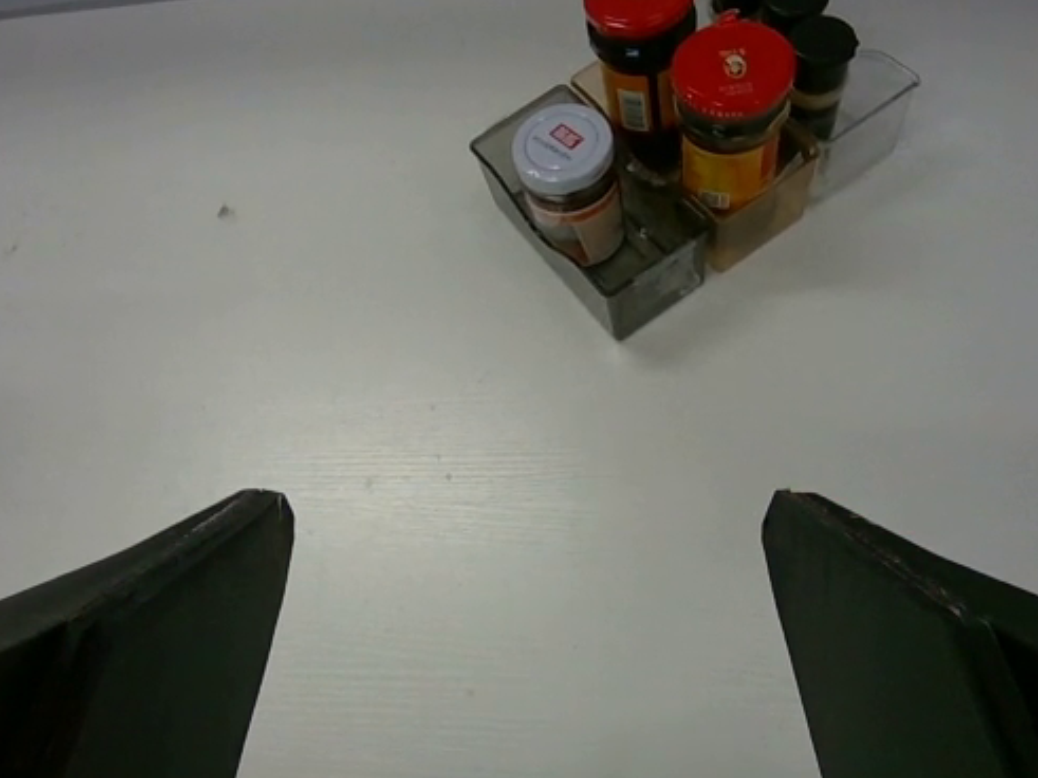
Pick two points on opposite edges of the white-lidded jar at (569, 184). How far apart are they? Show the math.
Real size ≈ 5.4 cm
Endpoints: (527, 190), (615, 178)
Size in pixels = √((615 − 527)² + (190 − 178)²) = 89 px
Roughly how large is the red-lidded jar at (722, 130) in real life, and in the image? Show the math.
Real size ≈ 10.7 cm
Endpoints: (709, 209), (742, 21)
Size in pixels = √((742 − 709)² + (209 − 21)²) = 191 px
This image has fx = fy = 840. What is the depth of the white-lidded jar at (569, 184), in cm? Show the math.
Depth = focal length × real size / size in pixels = 840 × 5.4 / 89 = 51.0 cm
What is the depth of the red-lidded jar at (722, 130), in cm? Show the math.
Depth = focal length × real size / size in pixels = 840 × 10.7 / 191 = 47.1 cm
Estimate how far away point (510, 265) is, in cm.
58.5
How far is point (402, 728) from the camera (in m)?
0.465
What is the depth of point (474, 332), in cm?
56.6
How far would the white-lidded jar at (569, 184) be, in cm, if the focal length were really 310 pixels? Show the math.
Depth = focal length × real size / size in pixels = 310 × 5.4 / 89 = 18.8 cm
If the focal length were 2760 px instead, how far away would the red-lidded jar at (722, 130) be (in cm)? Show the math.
Depth = focal length × real size / size in pixels = 2760 × 10.7 / 191 = 154.6 cm
